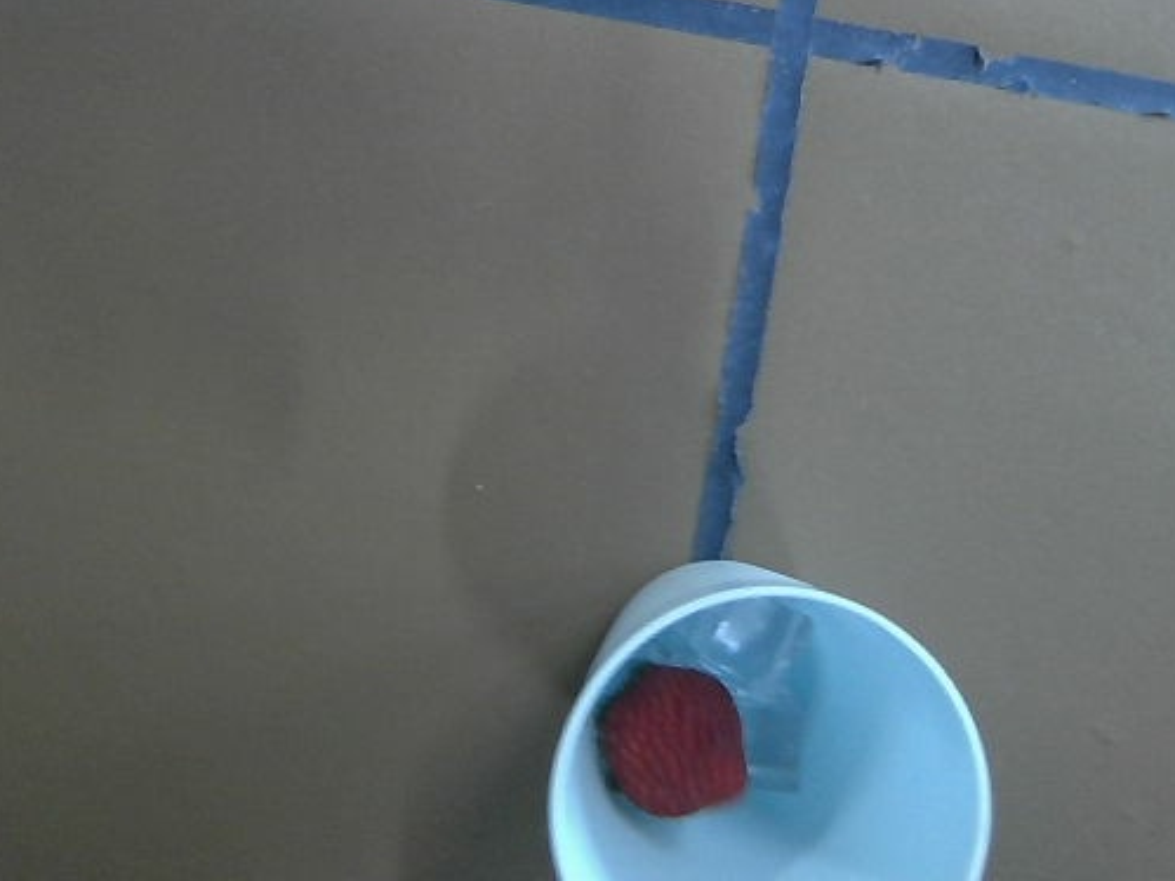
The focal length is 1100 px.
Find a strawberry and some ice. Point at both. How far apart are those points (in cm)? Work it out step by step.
Strawberry: pixel (669, 729), depth ≈ 24.6 cm
Ice: pixel (747, 644), depth ≈ 26.9 cm
Offset in the image plane ≈ 2.3 cm
Depth offset = 26.9 − 24.6 = 2.3 cm
Total distance = √(offset in the image plane² + depth offset²) = √(2.3² + 2.3²) = 3.3 cm
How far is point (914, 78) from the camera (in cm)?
28.1
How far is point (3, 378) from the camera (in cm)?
26.6
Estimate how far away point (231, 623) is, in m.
0.267
